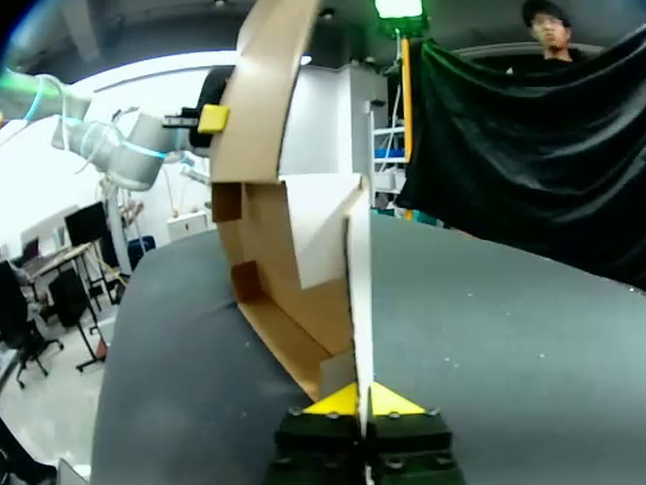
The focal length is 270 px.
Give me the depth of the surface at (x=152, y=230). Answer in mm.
The depth is 2689 mm.
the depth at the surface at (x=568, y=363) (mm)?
Around 136 mm.
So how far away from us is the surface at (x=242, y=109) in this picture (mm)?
157 mm, roughly.
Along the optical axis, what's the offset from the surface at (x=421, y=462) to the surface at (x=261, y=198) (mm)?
My estimate is 182 mm.
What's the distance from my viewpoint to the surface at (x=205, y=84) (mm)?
The surface at (x=205, y=84) sits about 265 mm away.
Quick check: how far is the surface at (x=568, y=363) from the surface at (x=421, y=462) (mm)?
Roughly 205 mm in a straight line.
